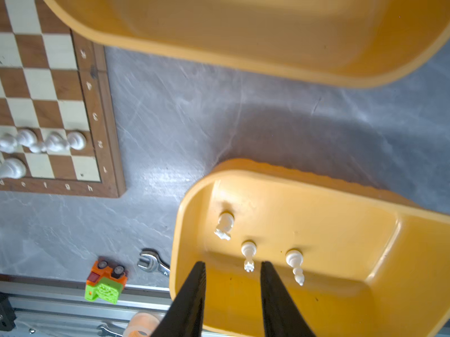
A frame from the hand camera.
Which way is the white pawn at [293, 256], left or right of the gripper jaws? Right
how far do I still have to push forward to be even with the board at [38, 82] 12.6 cm
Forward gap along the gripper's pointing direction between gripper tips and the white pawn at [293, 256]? 8.9 cm
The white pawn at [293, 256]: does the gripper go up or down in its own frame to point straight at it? Down
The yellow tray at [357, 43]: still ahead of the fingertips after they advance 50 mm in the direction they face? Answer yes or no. Yes
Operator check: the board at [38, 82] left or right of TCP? Left
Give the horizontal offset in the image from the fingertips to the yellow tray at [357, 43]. Right: 10.6 cm
